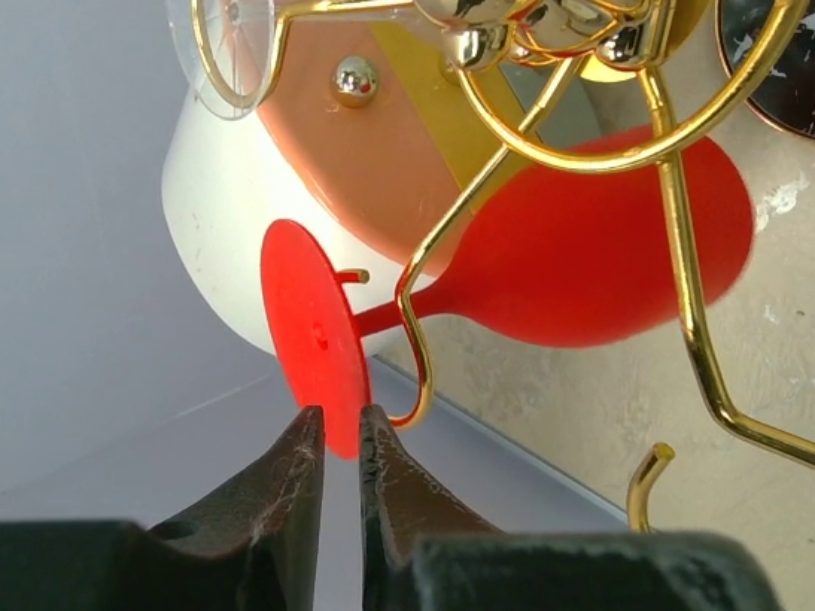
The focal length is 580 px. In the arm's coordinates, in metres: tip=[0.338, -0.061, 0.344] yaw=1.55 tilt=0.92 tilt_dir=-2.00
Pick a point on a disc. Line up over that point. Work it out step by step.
Disc: pixel (312, 322)
Going straight down, the gripper lands at: (787, 190)
Offset right in the image ≈ -0.025 m
Offset up in the image ≈ 0.014 m (measured parallel to the ground, though from here the point appears below the landing spot)
Image right, in the arm's axes = (cos(yaw), sin(yaw)) = (cos(1.55), sin(1.55)) = (0.021, 1.000)
Image up, in the arm's axes = (-sin(yaw), cos(yaw)) = (-1.000, 0.021)
Move = offset right × image right + offset up × image up = -0.025 × (0.021, 1.000) + 0.014 × (-1.000, 0.021) = (-0.015, -0.025) m
Target = tip + move = (0.338, -0.061) + (-0.015, -0.025) = (0.323, -0.086) m
Distance to move = √((-0.015)² + (-0.025)²) = 0.029 m
Lined up already (within 0.02 m)? 0.029 ≥ 0.02, so no
